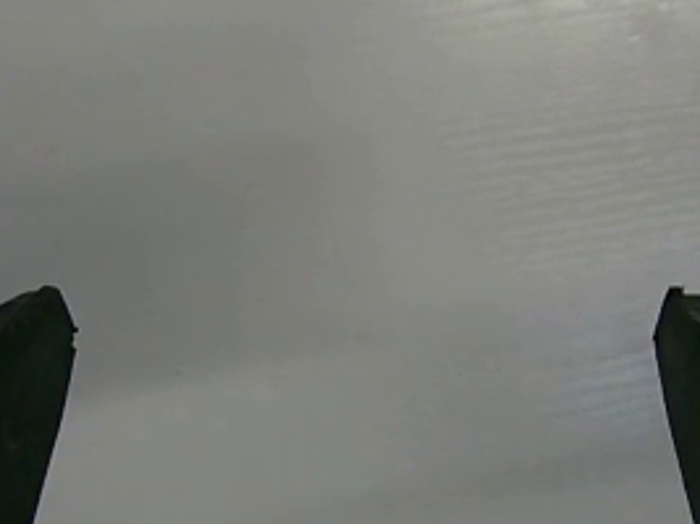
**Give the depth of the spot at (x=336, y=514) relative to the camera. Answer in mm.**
328 mm

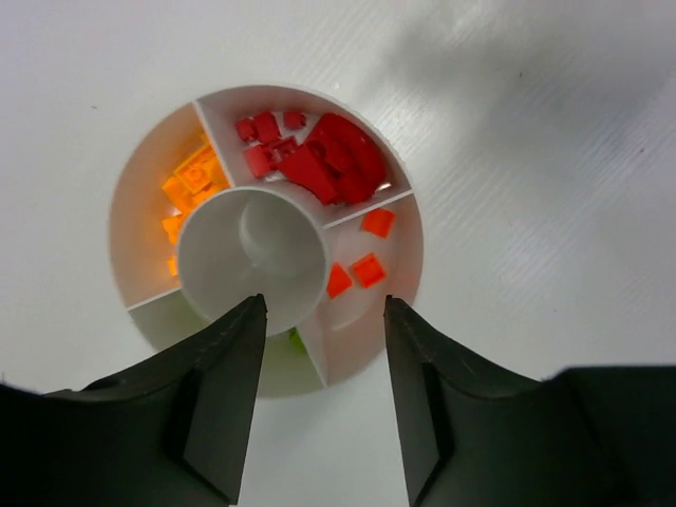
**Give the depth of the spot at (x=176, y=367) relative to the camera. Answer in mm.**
84 mm

